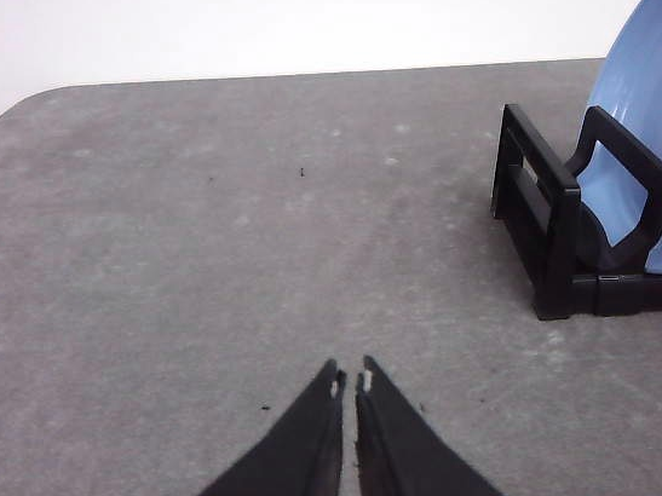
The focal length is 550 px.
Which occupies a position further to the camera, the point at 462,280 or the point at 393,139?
the point at 393,139

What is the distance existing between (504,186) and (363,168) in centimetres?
13.4

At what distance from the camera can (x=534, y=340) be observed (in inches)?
11.22

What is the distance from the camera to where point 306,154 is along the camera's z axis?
500 millimetres

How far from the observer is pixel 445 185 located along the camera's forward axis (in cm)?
43.2

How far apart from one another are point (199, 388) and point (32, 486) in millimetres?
77

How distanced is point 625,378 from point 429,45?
0.53 m

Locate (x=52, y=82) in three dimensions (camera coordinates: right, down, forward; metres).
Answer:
(-0.353, -0.210, 0.714)

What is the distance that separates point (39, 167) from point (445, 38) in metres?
0.48

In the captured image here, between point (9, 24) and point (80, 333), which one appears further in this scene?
point (9, 24)

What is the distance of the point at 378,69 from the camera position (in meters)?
0.70

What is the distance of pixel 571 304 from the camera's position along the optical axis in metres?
0.30

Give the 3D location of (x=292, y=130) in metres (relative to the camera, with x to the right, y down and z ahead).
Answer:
(-0.039, -0.118, 0.551)

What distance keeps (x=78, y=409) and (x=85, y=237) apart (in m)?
0.17

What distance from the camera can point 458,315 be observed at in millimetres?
305

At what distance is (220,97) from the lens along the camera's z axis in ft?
2.13

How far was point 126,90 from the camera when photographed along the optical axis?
0.69 m

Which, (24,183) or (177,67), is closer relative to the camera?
(24,183)

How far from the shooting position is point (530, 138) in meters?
0.31

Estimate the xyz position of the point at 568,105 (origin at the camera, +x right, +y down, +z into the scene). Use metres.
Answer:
(0.242, -0.145, 0.555)

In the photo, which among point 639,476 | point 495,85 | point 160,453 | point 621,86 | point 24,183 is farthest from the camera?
point 495,85

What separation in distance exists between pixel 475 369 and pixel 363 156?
26.2 cm

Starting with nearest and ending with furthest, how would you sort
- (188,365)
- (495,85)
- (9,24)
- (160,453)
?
(160,453)
(188,365)
(495,85)
(9,24)
